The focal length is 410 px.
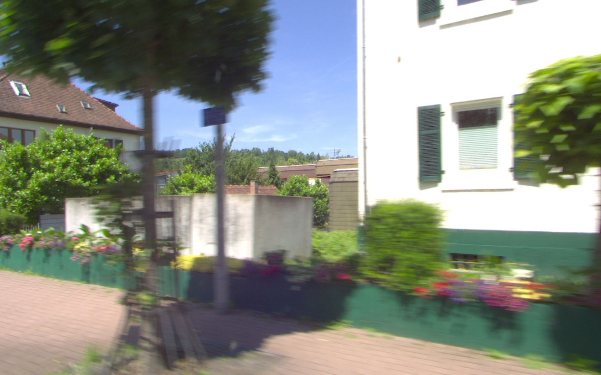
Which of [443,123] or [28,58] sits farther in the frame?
[443,123]

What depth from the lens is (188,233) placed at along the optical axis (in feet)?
29.5

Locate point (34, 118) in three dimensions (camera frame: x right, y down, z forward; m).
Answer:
(-15.31, -3.81, 23.46)

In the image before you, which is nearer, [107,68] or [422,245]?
[107,68]

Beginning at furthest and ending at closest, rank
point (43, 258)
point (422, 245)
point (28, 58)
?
point (43, 258), point (422, 245), point (28, 58)

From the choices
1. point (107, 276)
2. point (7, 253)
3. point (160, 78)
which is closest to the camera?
point (160, 78)

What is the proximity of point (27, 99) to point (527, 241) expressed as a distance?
27100 mm

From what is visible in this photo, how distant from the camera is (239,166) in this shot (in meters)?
45.7

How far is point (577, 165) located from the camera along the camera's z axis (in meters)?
4.89

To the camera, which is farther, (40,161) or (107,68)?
(40,161)

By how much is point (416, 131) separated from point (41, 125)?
23.6 metres

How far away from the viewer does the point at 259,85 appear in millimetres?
3452

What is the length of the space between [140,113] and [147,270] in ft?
11.0

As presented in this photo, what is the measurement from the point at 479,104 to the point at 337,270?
4.32 metres

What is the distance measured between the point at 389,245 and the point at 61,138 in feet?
71.4

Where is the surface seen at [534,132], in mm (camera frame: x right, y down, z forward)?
(2860, -640, 5066)

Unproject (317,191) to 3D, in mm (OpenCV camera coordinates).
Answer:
(1599, 429, 38247)

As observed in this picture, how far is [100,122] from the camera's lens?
27313 millimetres

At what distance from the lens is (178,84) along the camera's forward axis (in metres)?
3.40

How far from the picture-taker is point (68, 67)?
2.59 metres

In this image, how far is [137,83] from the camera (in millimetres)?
3171

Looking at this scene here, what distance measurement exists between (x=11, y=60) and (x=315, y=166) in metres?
50.7

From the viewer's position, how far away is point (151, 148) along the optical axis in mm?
3115
